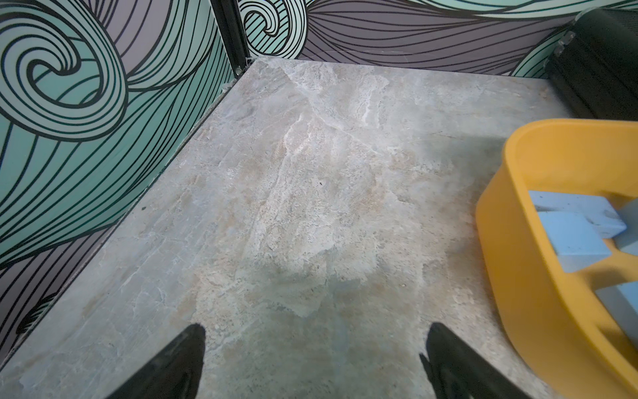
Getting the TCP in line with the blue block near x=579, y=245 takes seventeen centimetres to the right and zero centimetres up.
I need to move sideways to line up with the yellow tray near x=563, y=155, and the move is nineteen centimetres to the right.
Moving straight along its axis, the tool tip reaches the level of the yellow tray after ten centimetres.
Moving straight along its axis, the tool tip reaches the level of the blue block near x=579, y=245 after five centimetres.
